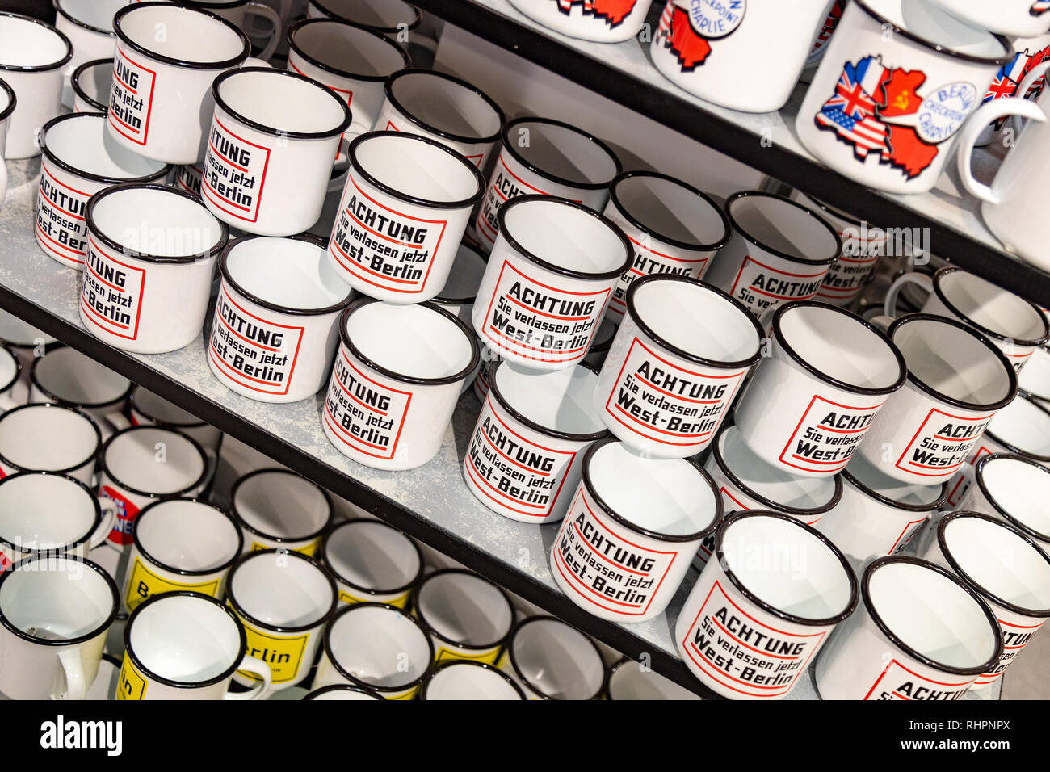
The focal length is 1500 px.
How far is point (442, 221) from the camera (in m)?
0.797
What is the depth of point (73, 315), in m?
0.874
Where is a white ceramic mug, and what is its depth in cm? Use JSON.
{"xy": [153, 262], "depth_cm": 82.0}
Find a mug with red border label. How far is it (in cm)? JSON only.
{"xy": [762, 606], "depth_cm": 76.5}
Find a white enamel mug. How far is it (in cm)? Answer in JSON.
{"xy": [910, 636], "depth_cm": 84.5}
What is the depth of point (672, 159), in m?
0.938
